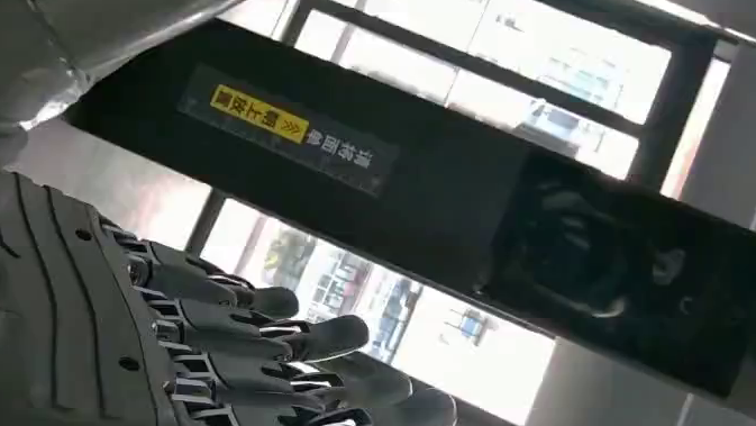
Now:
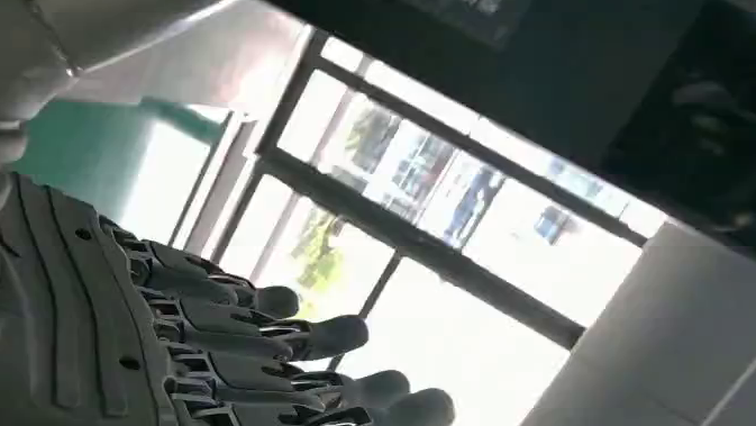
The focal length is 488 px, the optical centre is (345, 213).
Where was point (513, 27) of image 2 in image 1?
[386, 177]
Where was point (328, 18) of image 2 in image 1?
[225, 176]
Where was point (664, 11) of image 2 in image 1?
[501, 160]
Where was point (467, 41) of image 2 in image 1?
[349, 189]
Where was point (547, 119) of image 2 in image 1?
[424, 252]
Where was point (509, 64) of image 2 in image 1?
[386, 207]
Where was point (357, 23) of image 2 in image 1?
[252, 179]
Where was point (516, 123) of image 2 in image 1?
[398, 256]
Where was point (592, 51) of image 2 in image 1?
[451, 193]
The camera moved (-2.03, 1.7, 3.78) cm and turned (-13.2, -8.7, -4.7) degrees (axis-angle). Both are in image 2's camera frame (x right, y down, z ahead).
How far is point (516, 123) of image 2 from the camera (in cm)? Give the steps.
Match in image 1: (398, 256)
Lens distortion: small
With the camera's turn undone = (398, 256) rotated by (13.2, 8.7, 4.7) degrees = (476, 150)
Parallax in x = 476 - 516 = -40 px
Pixels from centre = 476 - 345 = 131 px
Depth = (focal length × move right - pixels from centre × move ahead) / parallax = (488 × (-2.03) - 131 × 3.78) / (-40) = (-990.64 - 495.18) / (-40) = -1485.82 / (-40) = 37.1 cm
